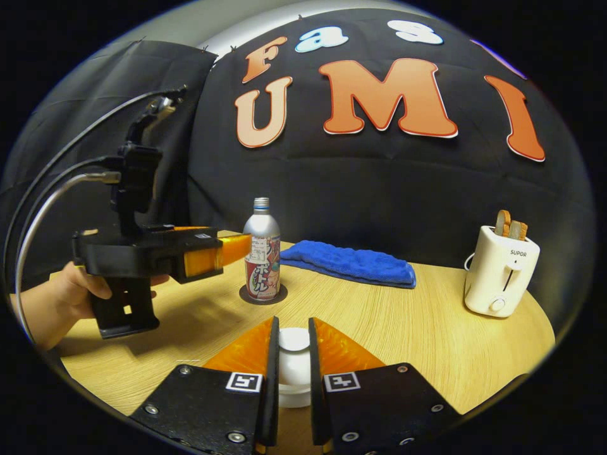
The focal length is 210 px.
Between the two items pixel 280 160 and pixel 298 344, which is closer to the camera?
pixel 298 344

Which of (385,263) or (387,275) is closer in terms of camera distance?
(387,275)

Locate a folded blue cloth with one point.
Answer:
[349,262]

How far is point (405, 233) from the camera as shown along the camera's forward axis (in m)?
0.511

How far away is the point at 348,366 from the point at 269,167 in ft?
2.336

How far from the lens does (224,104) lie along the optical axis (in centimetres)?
74.9

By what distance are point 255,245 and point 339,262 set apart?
25.2 centimetres

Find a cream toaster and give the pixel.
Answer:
[501,272]

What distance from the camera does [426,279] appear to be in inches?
17.12

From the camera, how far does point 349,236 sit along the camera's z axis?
0.607 m

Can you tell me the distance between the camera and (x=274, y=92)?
60.0 centimetres

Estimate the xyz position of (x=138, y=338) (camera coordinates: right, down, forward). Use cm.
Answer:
(-24.9, 19.2, 18.1)

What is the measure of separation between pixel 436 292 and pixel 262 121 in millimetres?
834

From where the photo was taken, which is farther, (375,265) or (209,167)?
(209,167)

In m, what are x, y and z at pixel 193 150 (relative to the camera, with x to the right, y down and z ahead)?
(-0.588, -0.482, 0.906)

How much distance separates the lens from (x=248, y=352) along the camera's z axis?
90 mm

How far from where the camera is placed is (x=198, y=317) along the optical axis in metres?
0.276

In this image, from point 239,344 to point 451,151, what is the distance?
0.566m

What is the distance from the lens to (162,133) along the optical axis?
0.711 meters

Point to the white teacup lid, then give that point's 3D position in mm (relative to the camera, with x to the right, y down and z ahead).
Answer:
(294, 363), at (-4, 90, 92)
